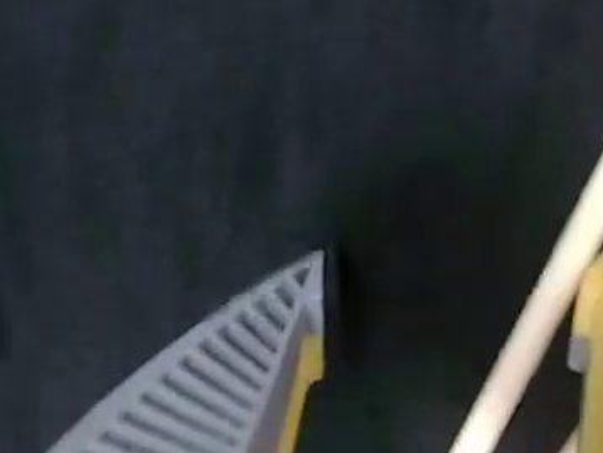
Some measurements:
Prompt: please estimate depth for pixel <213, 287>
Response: Approx. 5.0 in

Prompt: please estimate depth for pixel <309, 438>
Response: Approx. 5.2 in

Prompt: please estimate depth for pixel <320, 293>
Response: Approx. 4.4 in

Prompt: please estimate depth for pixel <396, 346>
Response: Approx. 5.0 in

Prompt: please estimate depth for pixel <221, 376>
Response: Approx. 4.0 in

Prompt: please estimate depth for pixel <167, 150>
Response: Approx. 4.8 in

